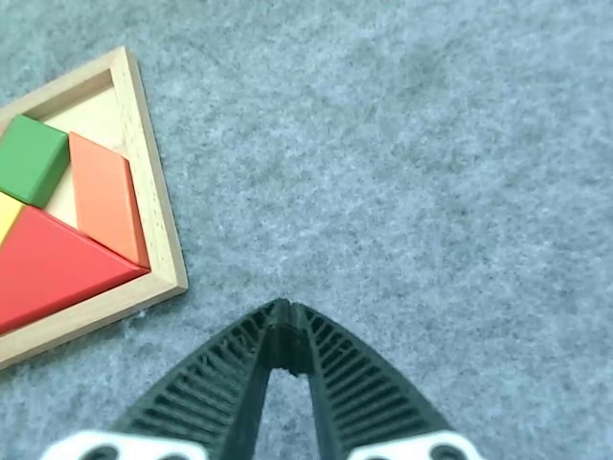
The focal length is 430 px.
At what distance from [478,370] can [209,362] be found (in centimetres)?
8.4

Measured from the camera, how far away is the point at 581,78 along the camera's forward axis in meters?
0.15

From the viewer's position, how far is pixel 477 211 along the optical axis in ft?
0.48

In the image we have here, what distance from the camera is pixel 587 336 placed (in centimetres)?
12.9

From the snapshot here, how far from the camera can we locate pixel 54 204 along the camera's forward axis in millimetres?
192

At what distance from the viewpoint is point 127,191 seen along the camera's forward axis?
17.4 cm

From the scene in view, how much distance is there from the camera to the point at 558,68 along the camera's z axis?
0.15 metres

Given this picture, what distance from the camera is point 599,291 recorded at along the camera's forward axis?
0.431ft

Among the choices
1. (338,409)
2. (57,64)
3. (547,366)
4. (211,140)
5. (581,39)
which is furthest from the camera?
(57,64)

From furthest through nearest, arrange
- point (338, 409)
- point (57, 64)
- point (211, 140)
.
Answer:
point (57, 64)
point (211, 140)
point (338, 409)

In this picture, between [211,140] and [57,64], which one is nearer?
[211,140]

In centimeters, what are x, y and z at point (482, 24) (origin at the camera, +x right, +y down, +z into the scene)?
(6.3, -7.8, 16.5)

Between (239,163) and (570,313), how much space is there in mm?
128

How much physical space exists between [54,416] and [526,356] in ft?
0.56

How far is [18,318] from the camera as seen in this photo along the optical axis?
0.17 m

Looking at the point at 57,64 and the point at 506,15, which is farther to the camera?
the point at 57,64

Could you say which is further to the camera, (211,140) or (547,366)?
(211,140)

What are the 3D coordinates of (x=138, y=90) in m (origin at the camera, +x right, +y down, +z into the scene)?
(-0.080, -0.063, 0.194)

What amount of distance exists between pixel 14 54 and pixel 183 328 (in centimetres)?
18.6

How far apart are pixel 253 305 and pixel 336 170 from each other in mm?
59

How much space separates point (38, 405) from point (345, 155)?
0.509ft

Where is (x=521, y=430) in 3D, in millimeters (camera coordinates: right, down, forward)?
(60, 59, 127)

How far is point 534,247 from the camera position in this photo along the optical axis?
0.14m
